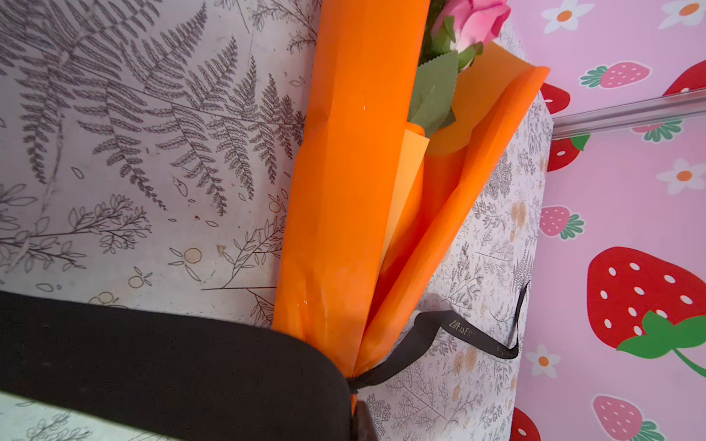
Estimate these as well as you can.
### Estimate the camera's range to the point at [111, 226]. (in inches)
About 5.4 in.

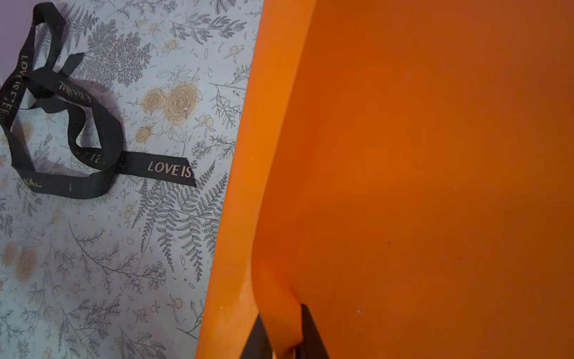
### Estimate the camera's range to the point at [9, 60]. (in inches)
About 16.7 in.

